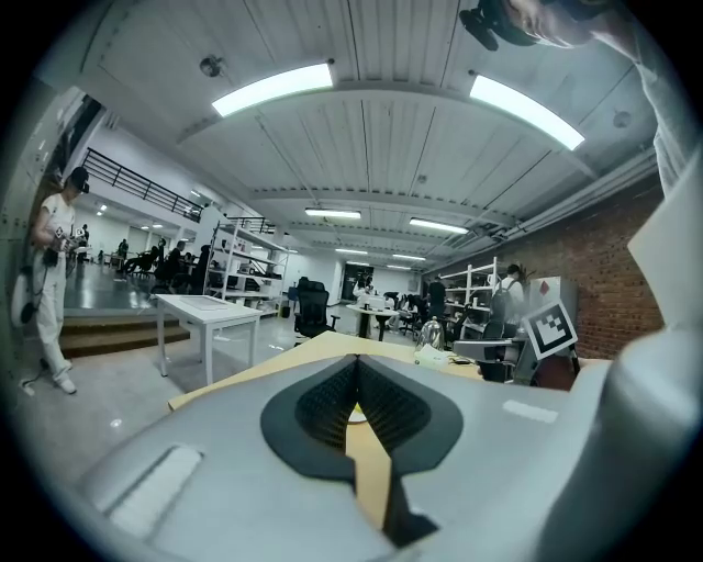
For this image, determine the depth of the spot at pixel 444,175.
2.017 m
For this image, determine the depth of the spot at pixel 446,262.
5.054 m
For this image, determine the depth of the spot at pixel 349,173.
2.402 m
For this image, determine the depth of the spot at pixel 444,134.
1.362 m
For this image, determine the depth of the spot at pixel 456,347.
0.248 m
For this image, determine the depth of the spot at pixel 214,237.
2.574 m
